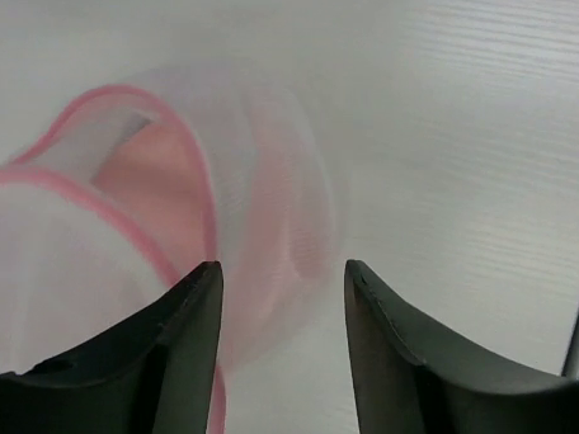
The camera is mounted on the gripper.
Operator: how far away is the surface at (x=328, y=429) from the camera in this shot
In m, please.
Robot: 0.302
Operator: How far into the scene is the surface at (x=349, y=159), counting from the camera (m)?
Robot: 0.294
Operator: the depth at the surface at (x=194, y=319) (m)?
Robot: 0.107
